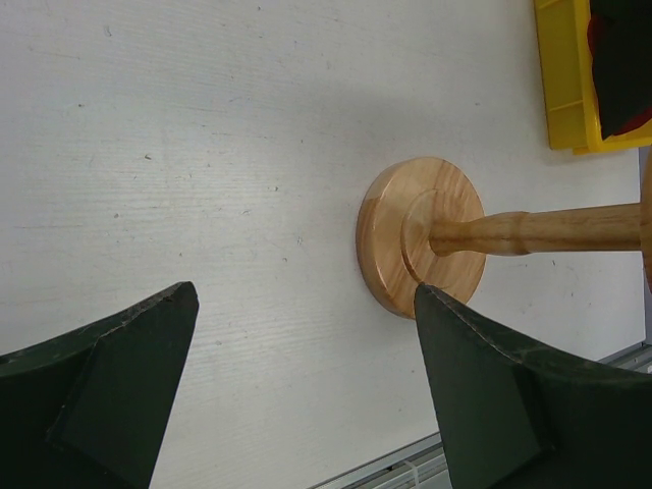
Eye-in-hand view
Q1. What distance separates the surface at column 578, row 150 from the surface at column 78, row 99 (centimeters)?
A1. The distance is about 55.4 centimeters.

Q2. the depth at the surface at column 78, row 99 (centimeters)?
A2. I'd say 24.2 centimeters.

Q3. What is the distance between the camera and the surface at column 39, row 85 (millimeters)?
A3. It's roughly 231 millimeters from the lens.

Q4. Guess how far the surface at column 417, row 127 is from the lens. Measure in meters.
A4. About 0.389 meters.

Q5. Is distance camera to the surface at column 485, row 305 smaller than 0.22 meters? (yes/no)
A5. No

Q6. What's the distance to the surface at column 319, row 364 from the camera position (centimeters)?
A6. The depth is 33.0 centimeters.

